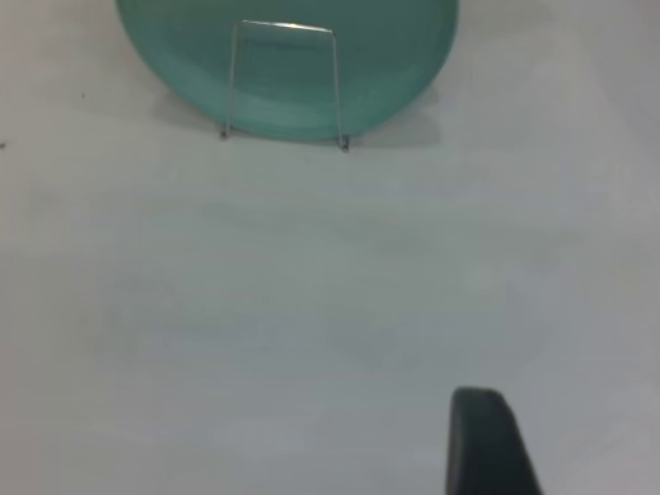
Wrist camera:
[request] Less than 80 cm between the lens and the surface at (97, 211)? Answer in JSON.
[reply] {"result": true}
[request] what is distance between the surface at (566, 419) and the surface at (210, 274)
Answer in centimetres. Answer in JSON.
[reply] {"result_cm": 22.7}
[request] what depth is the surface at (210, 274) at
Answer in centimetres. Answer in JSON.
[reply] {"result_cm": 48.1}
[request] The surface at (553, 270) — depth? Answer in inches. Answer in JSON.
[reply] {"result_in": 19.6}
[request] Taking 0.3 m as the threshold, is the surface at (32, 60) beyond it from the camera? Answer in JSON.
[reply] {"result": true}
